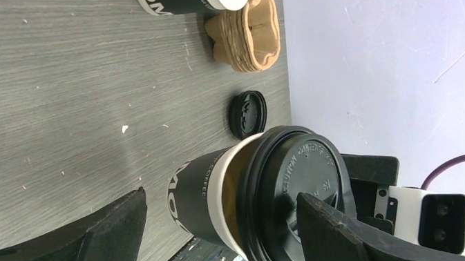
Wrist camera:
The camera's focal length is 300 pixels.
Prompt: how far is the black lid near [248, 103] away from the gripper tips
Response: 39.8 cm, roughly.

